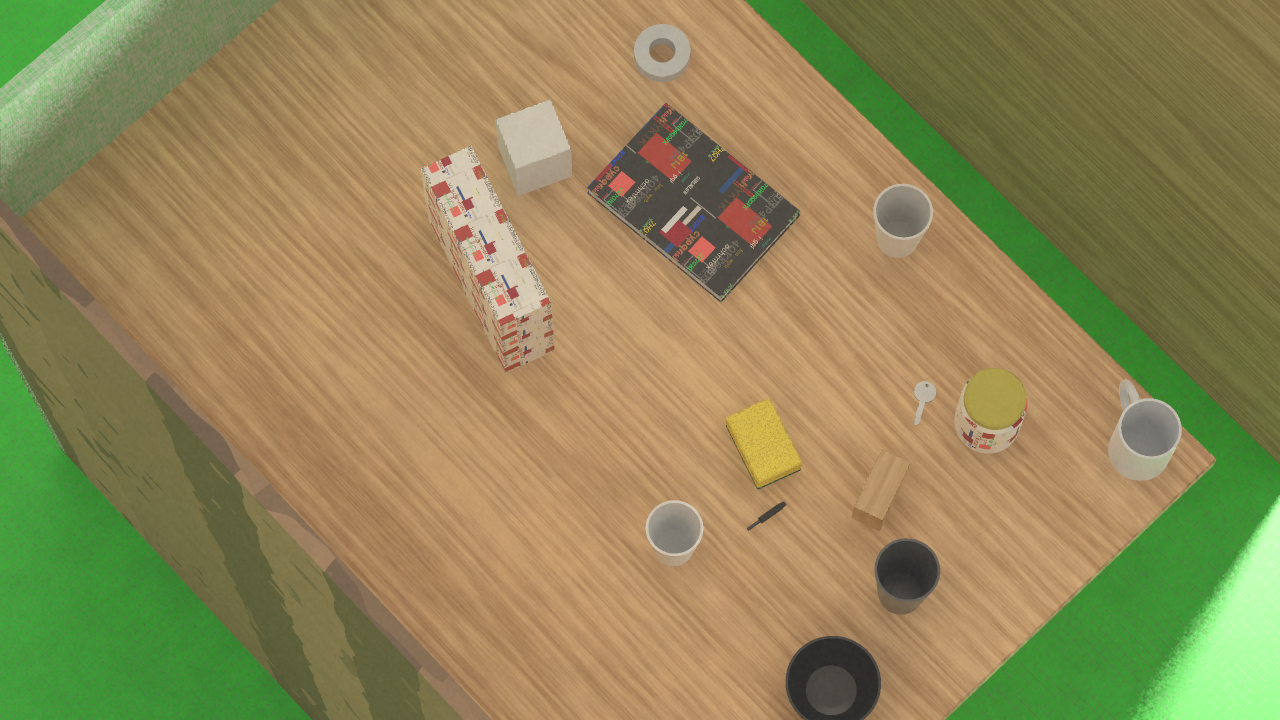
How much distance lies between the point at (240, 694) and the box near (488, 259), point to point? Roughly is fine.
1.1 m
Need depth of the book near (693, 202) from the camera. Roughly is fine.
4.2 m
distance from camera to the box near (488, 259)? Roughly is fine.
4.0 m
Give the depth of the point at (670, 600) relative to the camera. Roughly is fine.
4.1 m
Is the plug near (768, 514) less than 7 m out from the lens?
Yes
